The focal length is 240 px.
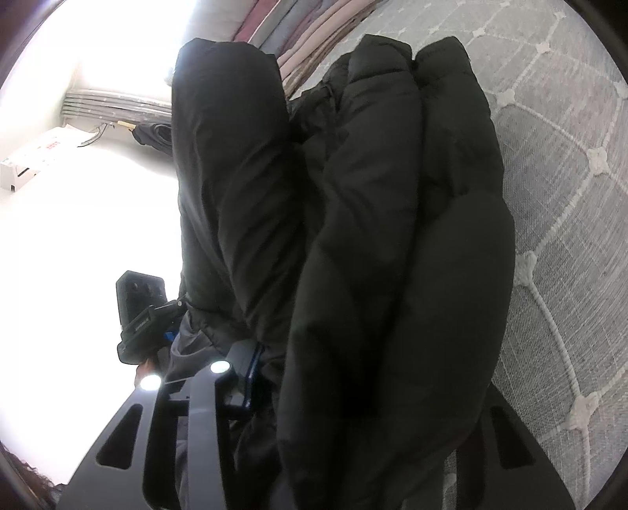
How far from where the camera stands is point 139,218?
1.319 meters

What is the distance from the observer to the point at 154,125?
5.307ft

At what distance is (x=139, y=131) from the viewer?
1.575 metres

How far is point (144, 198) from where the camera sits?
1434mm

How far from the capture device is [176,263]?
1.338 m

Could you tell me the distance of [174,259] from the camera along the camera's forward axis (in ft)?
4.413

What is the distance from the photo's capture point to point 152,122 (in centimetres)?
162.3

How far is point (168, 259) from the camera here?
1319 mm

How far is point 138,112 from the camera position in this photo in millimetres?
1485

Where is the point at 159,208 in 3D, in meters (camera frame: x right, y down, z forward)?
(-1.144, -0.399, 1.489)

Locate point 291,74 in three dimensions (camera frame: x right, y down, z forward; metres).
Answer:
(-0.067, -0.539, 0.539)
